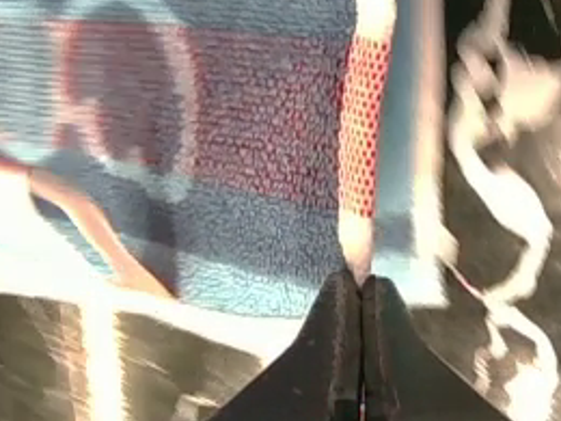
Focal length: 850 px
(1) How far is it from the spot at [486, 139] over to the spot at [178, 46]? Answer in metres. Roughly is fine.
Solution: ~0.07 m.
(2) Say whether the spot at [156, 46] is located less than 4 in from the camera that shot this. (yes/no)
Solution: No.
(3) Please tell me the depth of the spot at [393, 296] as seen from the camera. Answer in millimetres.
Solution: ~131 mm.
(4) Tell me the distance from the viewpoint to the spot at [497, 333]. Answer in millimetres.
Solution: ~207 mm.
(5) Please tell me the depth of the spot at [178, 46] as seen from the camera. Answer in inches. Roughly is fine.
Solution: ~8 in.
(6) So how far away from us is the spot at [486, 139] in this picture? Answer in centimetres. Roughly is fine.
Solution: ~18 cm.
